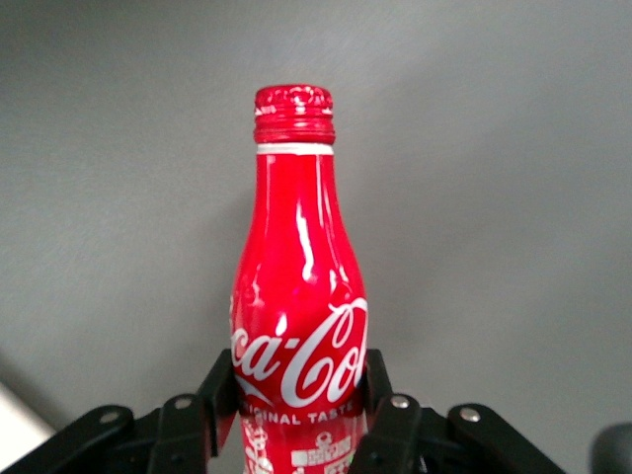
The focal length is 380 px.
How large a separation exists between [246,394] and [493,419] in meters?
0.075

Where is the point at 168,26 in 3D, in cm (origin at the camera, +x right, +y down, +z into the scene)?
(-9.5, -13.1, 23.4)

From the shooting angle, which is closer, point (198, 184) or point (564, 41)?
point (198, 184)

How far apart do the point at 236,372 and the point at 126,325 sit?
0.163 meters

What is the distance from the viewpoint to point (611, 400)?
346 mm

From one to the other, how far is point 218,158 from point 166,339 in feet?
0.426

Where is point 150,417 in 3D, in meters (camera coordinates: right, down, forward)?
(-0.048, 0.051, 0.106)

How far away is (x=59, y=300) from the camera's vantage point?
247 millimetres

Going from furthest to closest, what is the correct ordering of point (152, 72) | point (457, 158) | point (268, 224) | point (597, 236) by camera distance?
point (597, 236) → point (457, 158) → point (152, 72) → point (268, 224)

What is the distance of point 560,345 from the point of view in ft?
1.069

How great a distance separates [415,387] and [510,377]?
0.283 ft

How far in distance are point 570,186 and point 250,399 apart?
11.86 inches

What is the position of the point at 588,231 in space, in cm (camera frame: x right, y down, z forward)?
(22.2, -0.5, 31.3)

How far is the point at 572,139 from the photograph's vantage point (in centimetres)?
29.7

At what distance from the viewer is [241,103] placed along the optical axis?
0.249 m

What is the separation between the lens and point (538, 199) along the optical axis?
300 mm

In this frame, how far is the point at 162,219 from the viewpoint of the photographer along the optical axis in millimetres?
251

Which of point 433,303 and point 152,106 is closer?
point 152,106

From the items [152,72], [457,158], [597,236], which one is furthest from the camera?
[597,236]

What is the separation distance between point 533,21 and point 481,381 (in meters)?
0.283

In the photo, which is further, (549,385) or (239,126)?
(549,385)

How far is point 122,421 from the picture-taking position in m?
0.102

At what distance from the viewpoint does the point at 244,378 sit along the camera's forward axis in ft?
0.411
